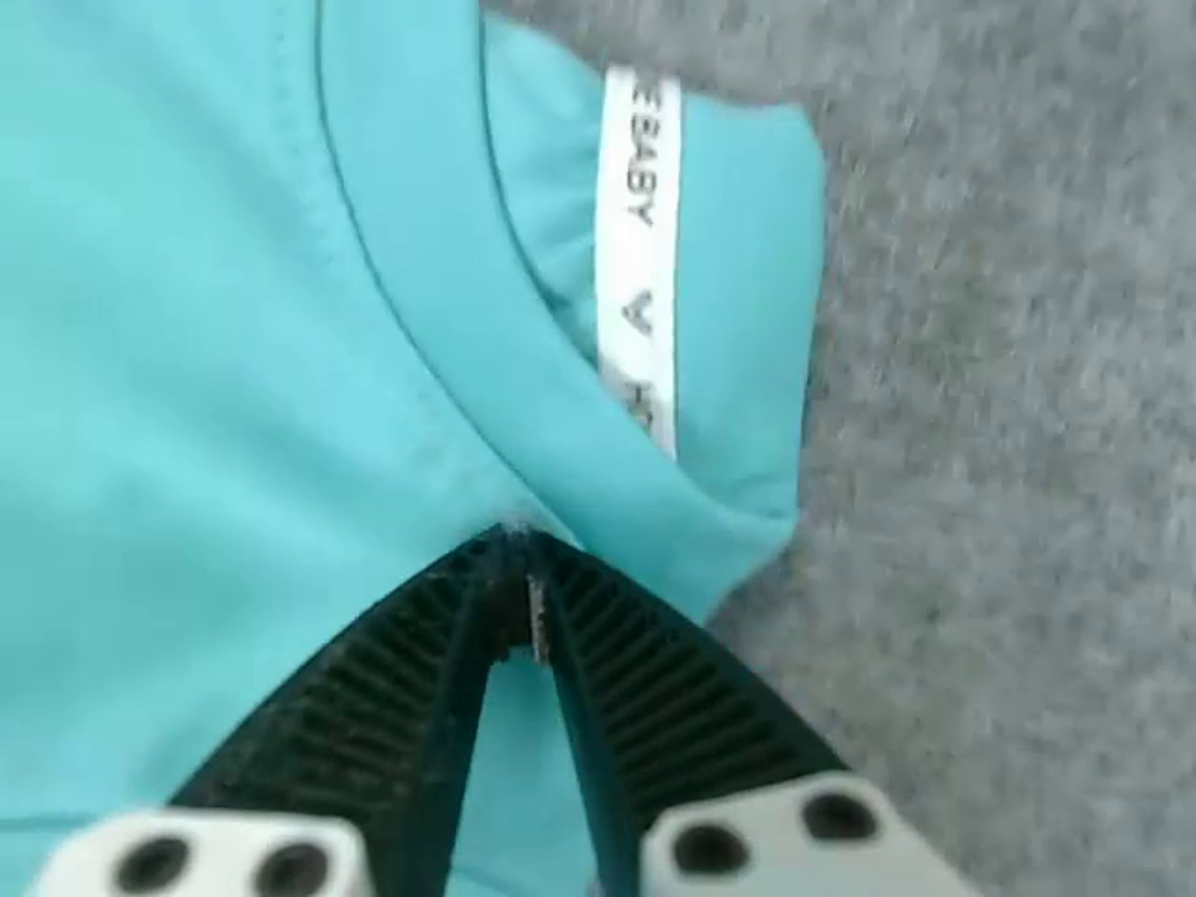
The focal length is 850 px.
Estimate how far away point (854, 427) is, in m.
0.149
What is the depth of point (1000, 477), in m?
0.155
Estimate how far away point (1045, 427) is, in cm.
15.6
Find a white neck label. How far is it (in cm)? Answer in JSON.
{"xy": [640, 262], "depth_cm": 13.7}
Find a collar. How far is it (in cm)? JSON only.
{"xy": [432, 318], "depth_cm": 13.5}
